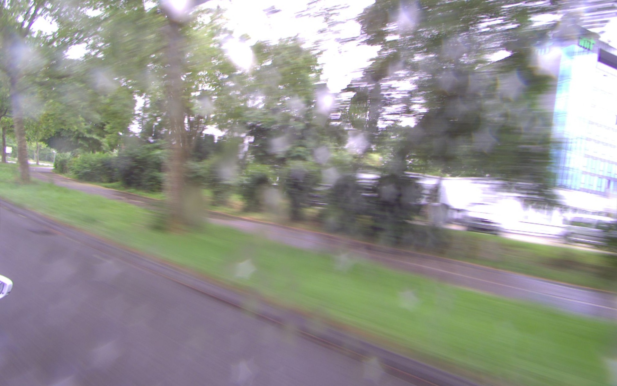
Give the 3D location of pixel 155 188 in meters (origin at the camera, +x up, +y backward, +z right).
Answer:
(0.90, -22.77, -11.07)

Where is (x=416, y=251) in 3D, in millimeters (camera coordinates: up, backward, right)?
(-1693, -11227, 3774)

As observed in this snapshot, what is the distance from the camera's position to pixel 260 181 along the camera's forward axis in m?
16.4

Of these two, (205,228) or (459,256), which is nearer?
(205,228)

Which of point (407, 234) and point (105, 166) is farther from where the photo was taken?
point (105, 166)

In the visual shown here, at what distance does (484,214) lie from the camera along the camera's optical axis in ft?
46.2

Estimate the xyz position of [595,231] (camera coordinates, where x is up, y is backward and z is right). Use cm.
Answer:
(-85, -933, 841)

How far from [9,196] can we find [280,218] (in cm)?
1024

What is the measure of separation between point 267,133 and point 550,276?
24991mm

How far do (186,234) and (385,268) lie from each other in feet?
16.4

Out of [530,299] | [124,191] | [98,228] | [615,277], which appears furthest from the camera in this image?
[124,191]

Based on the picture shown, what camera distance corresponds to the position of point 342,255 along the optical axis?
30.2 ft

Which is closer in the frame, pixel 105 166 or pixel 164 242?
pixel 164 242

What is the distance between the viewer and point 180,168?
27.3ft

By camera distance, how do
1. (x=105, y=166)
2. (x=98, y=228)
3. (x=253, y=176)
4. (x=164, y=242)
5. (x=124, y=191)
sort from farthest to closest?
(x=105, y=166)
(x=124, y=191)
(x=253, y=176)
(x=98, y=228)
(x=164, y=242)

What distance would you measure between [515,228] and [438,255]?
18.1 m

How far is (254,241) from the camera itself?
27.1 ft

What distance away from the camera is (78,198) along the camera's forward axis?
13171 millimetres

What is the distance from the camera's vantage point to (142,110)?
28153mm

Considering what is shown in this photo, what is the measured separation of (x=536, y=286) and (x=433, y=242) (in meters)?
3.61

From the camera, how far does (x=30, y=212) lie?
9470 millimetres

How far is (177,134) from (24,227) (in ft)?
14.3

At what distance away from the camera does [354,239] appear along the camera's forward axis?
489 inches
